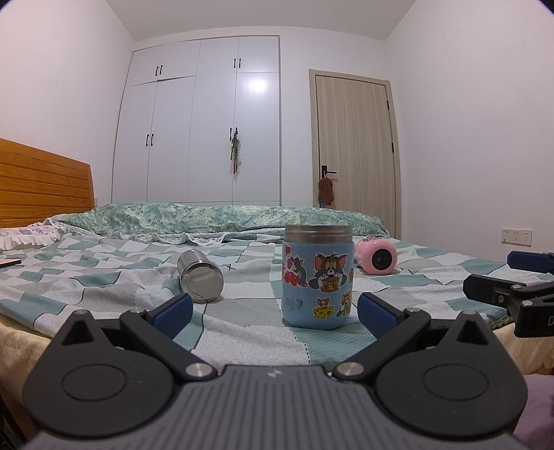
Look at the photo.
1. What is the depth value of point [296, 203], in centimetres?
229.9 cm
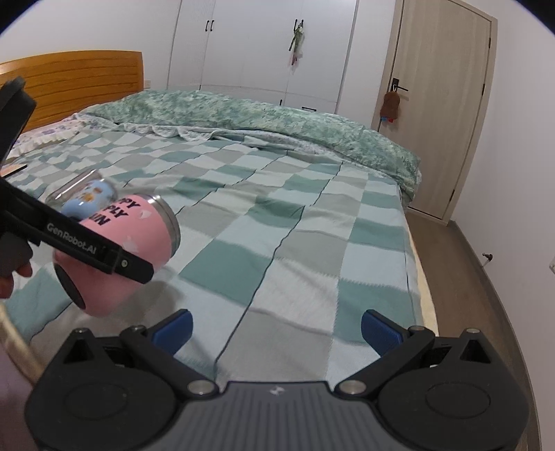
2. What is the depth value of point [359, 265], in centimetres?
35.1 cm
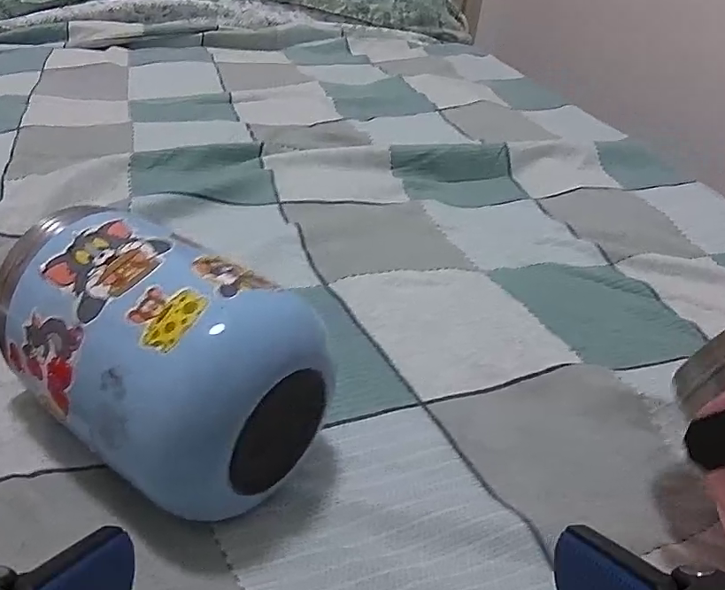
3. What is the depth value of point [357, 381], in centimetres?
27.7 cm
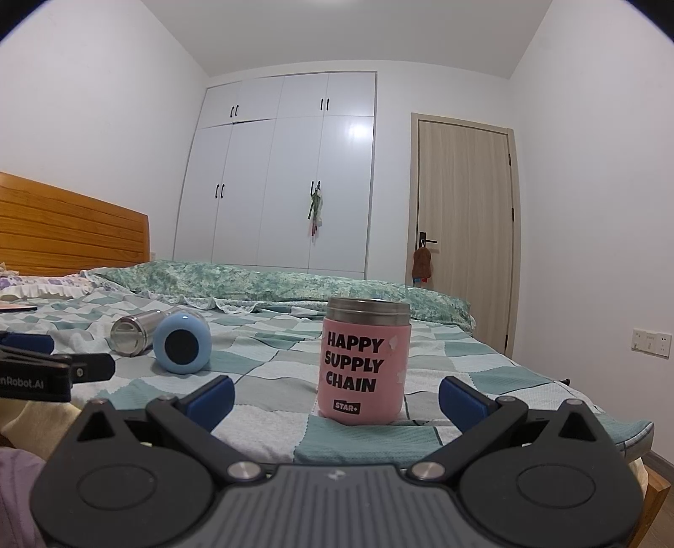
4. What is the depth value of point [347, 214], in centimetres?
227.5 cm
